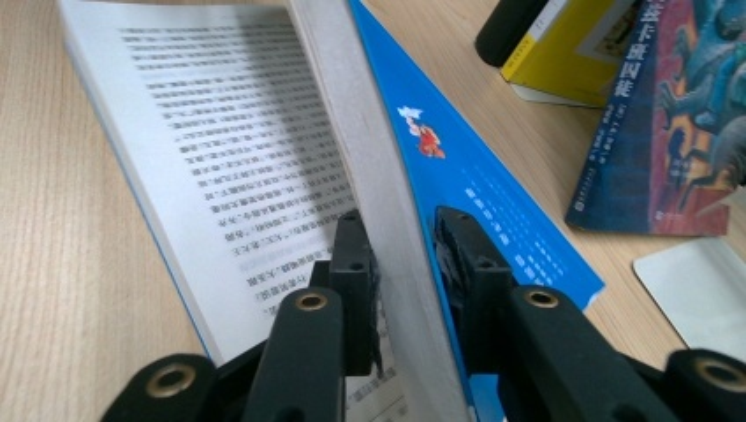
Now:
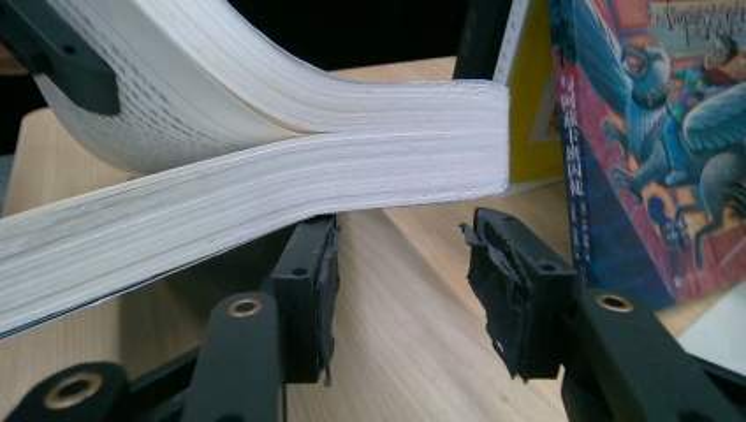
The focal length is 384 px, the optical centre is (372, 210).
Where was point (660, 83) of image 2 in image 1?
[743, 16]
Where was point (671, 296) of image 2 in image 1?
[648, 224]
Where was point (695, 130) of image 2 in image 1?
[744, 81]
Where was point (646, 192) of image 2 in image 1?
[676, 121]
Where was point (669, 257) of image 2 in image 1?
[663, 191]
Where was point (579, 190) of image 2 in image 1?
[625, 92]
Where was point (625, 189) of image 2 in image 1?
[663, 108]
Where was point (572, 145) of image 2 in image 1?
[640, 43]
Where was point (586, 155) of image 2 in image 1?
[650, 56]
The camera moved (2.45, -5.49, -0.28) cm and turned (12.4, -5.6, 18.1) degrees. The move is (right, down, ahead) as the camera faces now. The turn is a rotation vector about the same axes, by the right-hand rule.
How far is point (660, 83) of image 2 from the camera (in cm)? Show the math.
Same point in image 1: (743, 16)
Lens distortion: small
Without the rotation = (743, 16) rotated by (-12.4, 5.6, -18.1) degrees = (706, -7)
Disparity in y = -7 - 83 = -90 px
Pixels from centre = -7 - 210 = -217 px
Depth = (focal length × move down - pixels from centre × move ahead) / disparity = (384 × (-5.49) - (-217) × (-0.28)) / (-90) = (-2108.16 - 60.76) / (-90) = -2168.92 / (-90) = 24.1 cm
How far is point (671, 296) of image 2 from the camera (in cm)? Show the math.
Same point in image 1: (648, 224)
Lens distortion: small
Without the rotation = (648, 224) rotated by (-12.4, 5.6, -18.1) degrees = (714, 210)
Disparity in y = 210 - 296 = -86 px
Pixels from centre = 210 - 210 = 0 px
Depth = (focal length × move down - pixels from centre × move ahead) / disparity = (384 × (-5.49) - 0 × (-0.28)) / (-86) = (-2108.16 - 0) / (-86) = -2108.16 / (-86) = 24.5 cm
